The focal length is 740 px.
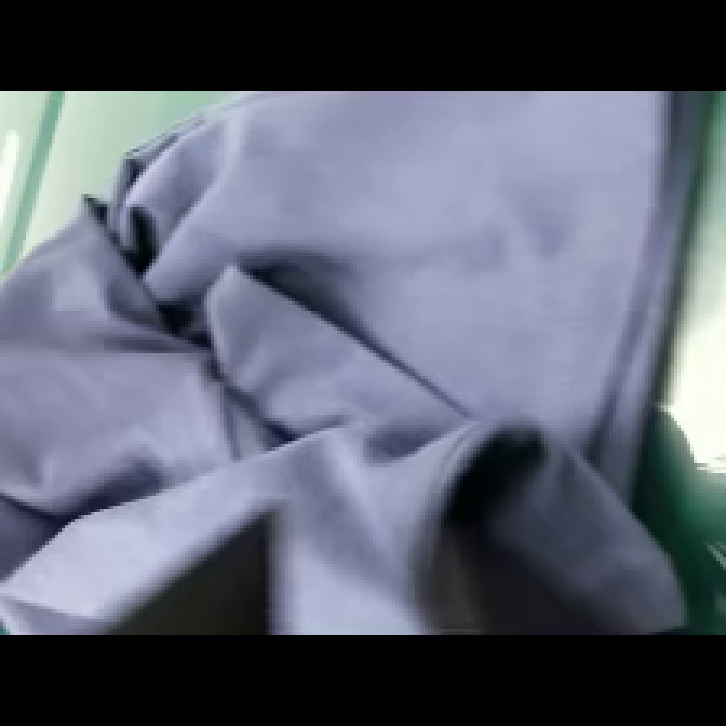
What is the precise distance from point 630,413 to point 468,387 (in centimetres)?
4.4

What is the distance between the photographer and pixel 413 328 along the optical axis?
22.9 centimetres

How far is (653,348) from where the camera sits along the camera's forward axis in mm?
190

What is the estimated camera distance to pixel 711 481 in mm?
183

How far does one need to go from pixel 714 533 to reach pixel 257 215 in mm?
168

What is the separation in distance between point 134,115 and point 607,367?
281mm

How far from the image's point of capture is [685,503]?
18.8 centimetres

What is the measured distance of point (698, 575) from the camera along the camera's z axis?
18.5 cm

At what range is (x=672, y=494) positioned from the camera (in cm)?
19.0

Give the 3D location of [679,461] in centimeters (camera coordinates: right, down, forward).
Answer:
(9.2, 1.5, 18.8)

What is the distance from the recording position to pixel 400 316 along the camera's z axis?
23.2cm

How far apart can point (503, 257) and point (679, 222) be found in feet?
0.151

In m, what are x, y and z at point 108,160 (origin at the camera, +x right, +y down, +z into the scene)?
(-0.109, -0.128, 0.392)

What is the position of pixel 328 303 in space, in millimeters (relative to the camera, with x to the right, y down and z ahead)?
(5, -33, 247)

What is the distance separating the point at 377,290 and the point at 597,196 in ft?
0.230

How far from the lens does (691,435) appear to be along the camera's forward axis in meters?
0.186

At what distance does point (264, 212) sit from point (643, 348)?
130 millimetres

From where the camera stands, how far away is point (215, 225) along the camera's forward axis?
0.262 meters
